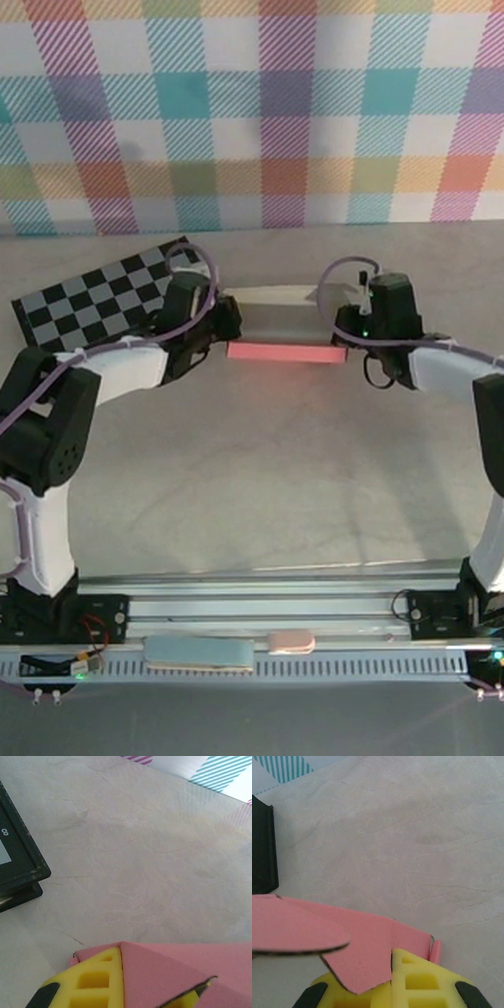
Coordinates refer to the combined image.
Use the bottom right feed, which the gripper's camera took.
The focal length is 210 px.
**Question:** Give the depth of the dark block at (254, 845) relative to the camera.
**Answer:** Roughly 28.7 cm.

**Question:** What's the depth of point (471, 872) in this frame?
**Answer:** Its depth is about 17.5 cm.

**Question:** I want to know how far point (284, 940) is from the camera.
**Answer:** Approximately 4.7 cm.

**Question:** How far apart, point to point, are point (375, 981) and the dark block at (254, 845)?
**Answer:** Just about 29.1 cm.

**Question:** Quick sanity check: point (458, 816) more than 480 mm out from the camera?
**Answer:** no

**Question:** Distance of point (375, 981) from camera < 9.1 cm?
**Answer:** yes

